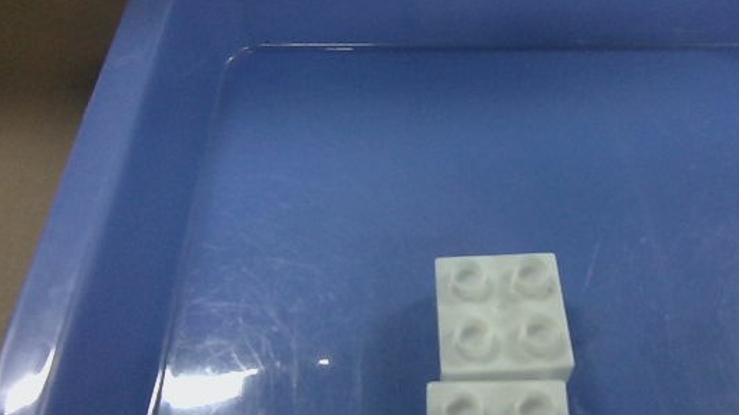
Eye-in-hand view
Q1. For a 0.01 m opening, is the block seen at (499, 303) narrow enough?
A1. No.

